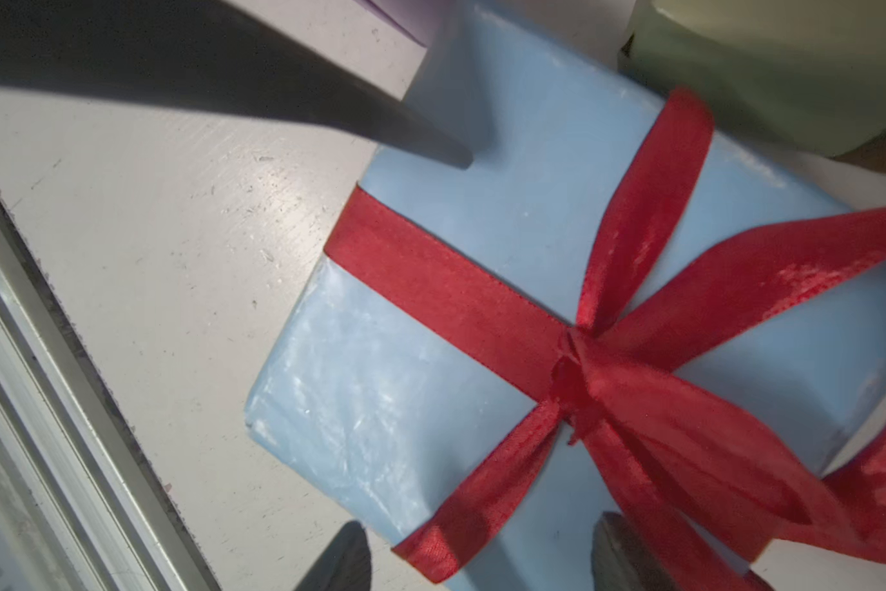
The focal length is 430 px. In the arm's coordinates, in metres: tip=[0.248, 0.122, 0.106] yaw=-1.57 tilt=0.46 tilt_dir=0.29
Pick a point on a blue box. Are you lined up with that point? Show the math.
Blue box: at (381, 432)
Spot straight below the gripper: (456, 496)
Offset right in the image ≈ -0.021 m
Offset up in the image ≈ 0.014 m
Image right, in the arm's axes = (cos(yaw), sin(yaw)) = (cos(-1.57), sin(-1.57)) = (0.001, -1.000)
Image up, in the arm's axes = (-sin(yaw), cos(yaw)) = (1.000, 0.001)
Move = offset right · image right + offset up · image up = -0.021 · (0.001, -1.000) + 0.014 · (1.000, 0.001) = (0.014, 0.021) m
Goal = tip + move = (0.248, 0.122) + (0.014, 0.021) = (0.262, 0.143) m
Distance to move = √(0.014² + 0.021²) = 0.025 m
Lined up (within 0.02 m)? 0.025 ≥ 0.02, so no
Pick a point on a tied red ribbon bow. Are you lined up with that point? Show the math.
Tied red ribbon bow: at (687, 455)
Spot straight below the gripper: (456, 496)
Offset right in the image ≈ 0.053 m
Offset up in the image ≈ 0.016 m
Image right, in the arm's axes = (cos(yaw), sin(yaw)) = (cos(-1.57), sin(-1.57)) = (0.001, -1.000)
Image up, in the arm's axes = (-sin(yaw), cos(yaw)) = (1.000, 0.001)
Move = offset right · image right + offset up · image up = 0.053 · (0.001, -1.000) + 0.016 · (1.000, 0.001) = (0.016, -0.053) m
Goal = tip + move = (0.248, 0.122) + (0.016, -0.053) = (0.264, 0.069) m
Distance to move = √(0.016² + (-0.053)²) = 0.055 m
Lined up (within 0.02 m)? 0.055 ≥ 0.02, so no
